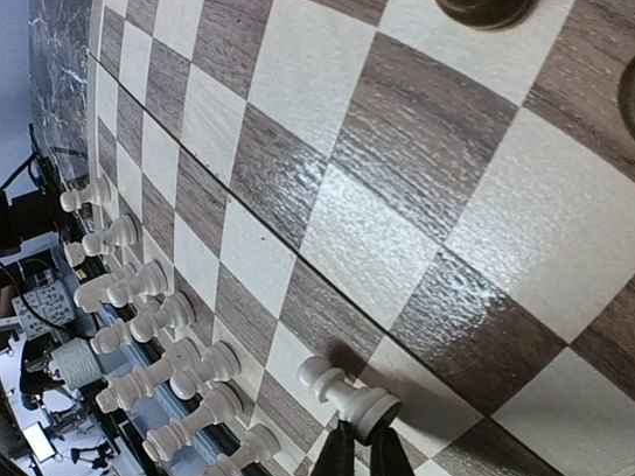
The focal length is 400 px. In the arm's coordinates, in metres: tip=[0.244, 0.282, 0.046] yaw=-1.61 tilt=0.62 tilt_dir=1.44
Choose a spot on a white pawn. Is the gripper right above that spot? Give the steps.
White pawn: pixel (363, 406)
Where the gripper would land: (388, 416)
Offset right in the image ≈ 0.000 m
Offset up in the image ≈ 0.014 m
Image right, in the arm's axes = (cos(yaw), sin(yaw)) = (cos(-1.61), sin(-1.61)) = (-0.039, -0.999)
Image up, in the arm's axes = (-sin(yaw), cos(yaw)) = (0.999, -0.039)
Move = offset right × image right + offset up × image up = 0.000 × (-0.039, -0.999) + 0.014 × (0.999, -0.039) = (0.014, -0.001) m
New position = tip + move = (0.244, 0.282) + (0.014, -0.001) = (0.258, 0.281) m
Length of the move = √(0.014² + (-0.001)²) = 0.014 m
Lined up (within 0.02 m)? 0.014 < 0.02, so yes
